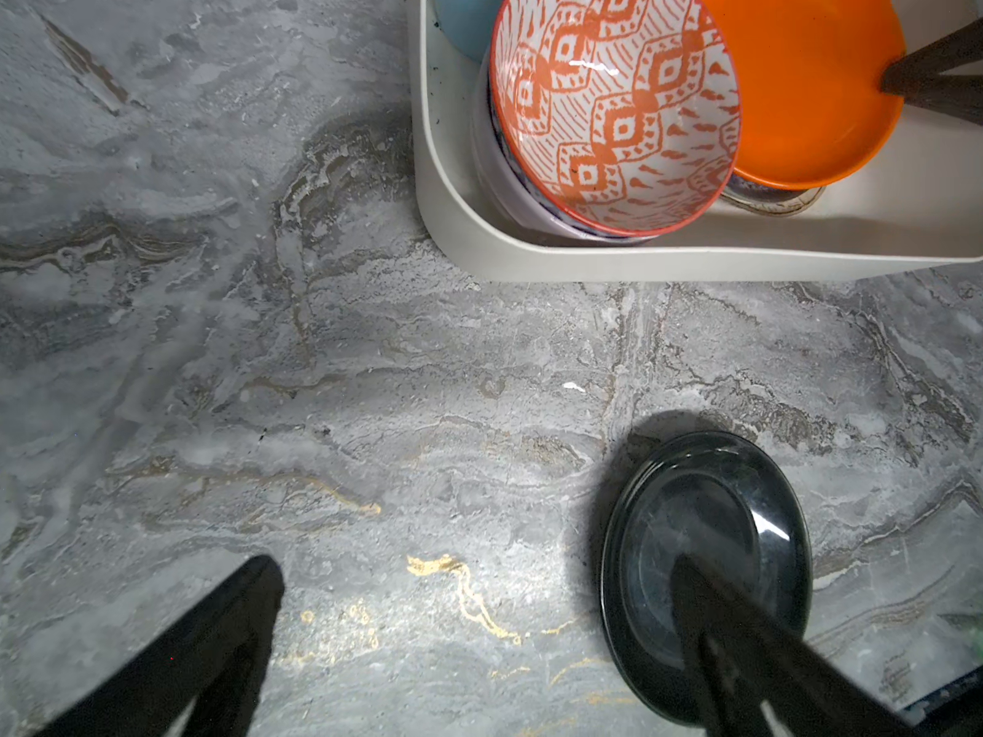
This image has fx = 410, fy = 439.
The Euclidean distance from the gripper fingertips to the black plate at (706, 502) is 21.9 cm.
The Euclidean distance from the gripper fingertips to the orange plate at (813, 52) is 36.3 cm.
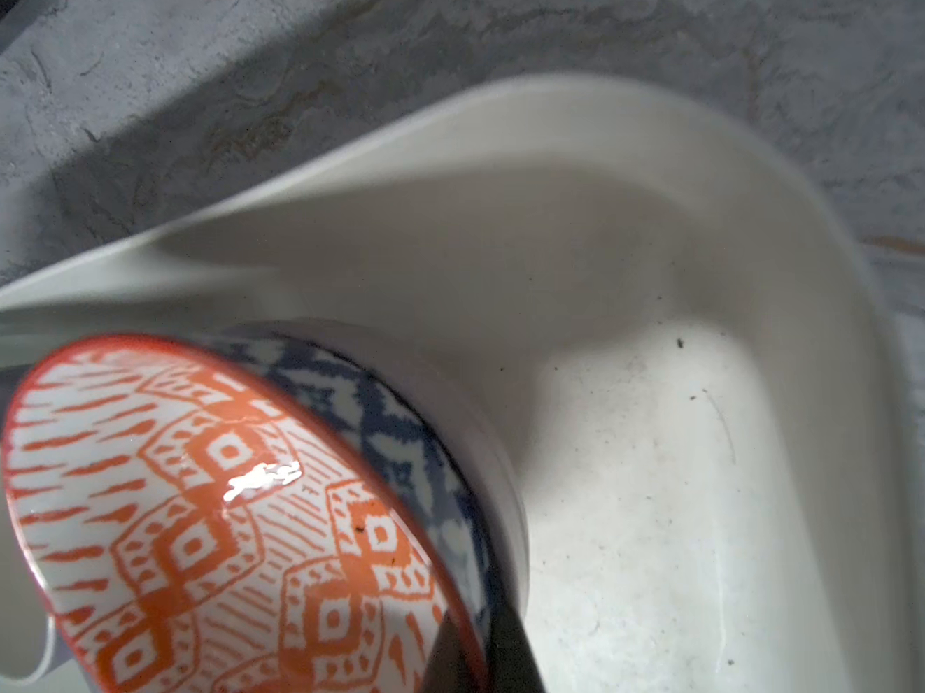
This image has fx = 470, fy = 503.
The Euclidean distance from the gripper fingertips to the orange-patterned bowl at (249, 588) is 7.1 cm.
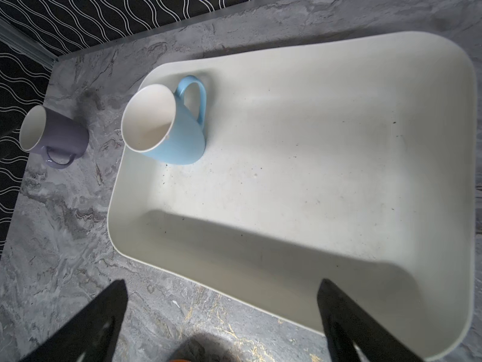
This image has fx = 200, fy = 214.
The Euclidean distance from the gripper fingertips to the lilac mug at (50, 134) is 44.7 cm.
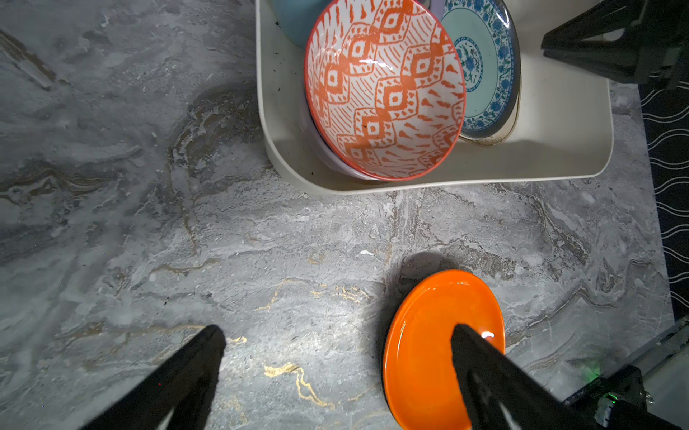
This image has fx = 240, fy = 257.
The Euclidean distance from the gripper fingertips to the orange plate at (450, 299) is 20.5 cm.
